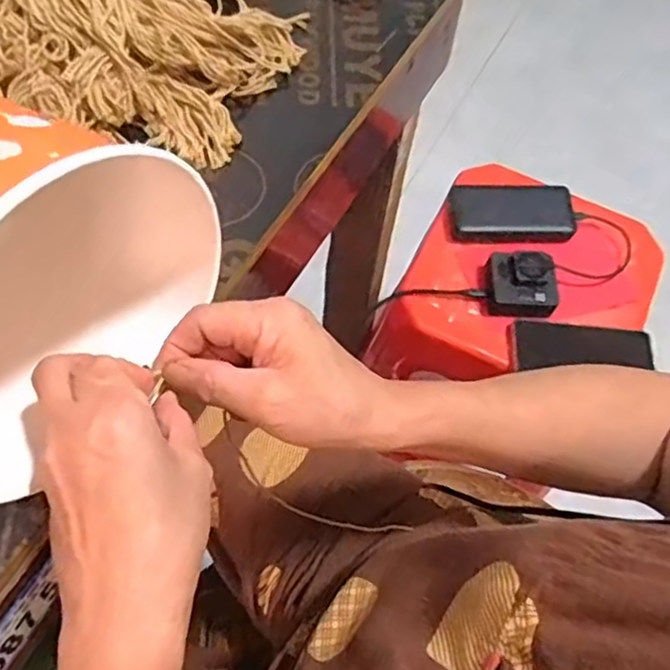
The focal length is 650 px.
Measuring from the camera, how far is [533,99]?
1858mm

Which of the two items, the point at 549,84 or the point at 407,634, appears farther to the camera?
the point at 549,84

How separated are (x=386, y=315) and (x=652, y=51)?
147.9 centimetres

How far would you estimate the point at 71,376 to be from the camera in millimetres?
291

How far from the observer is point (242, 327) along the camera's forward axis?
0.32 m

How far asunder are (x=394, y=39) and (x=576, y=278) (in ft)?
1.45

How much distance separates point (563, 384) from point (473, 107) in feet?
5.25

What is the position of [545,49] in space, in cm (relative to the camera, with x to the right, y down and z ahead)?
(58.1, -79.1, 178.7)

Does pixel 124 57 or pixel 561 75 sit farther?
pixel 561 75

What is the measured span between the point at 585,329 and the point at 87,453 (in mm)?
647

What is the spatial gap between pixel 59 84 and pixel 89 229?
0.10m

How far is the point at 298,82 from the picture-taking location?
0.46 metres

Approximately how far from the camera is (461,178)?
85.9cm

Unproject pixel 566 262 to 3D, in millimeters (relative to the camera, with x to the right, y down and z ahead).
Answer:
(292, -91, 814)

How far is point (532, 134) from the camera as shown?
73.85 inches

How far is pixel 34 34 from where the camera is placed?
40.9 cm

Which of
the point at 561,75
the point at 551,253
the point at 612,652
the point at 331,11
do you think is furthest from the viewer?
the point at 561,75

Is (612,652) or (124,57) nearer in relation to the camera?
(612,652)

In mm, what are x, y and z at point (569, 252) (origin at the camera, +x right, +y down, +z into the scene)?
(297, -105, 820)

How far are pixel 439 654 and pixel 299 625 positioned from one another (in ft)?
0.65

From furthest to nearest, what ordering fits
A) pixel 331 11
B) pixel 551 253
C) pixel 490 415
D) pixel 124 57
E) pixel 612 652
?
pixel 551 253, pixel 331 11, pixel 124 57, pixel 490 415, pixel 612 652

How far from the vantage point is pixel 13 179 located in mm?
218

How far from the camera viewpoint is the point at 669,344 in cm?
150.1
